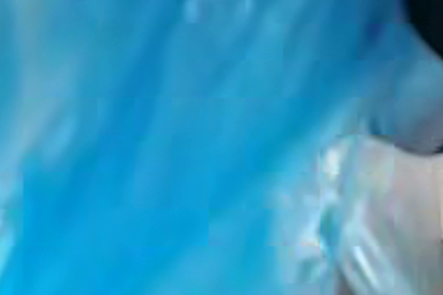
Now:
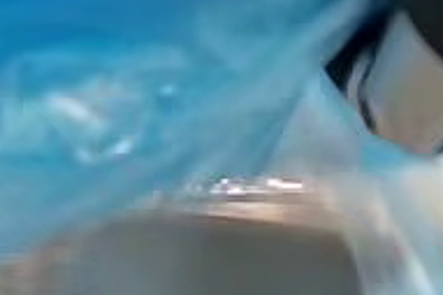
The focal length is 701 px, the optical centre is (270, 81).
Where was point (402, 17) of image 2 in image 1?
on the gripper
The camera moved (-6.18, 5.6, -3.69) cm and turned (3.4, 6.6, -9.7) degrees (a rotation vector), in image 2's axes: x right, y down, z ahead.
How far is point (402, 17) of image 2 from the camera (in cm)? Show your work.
Same point in image 1: it moves with the camera, so can't triangulate
Estimated depth ~ 8.5 cm
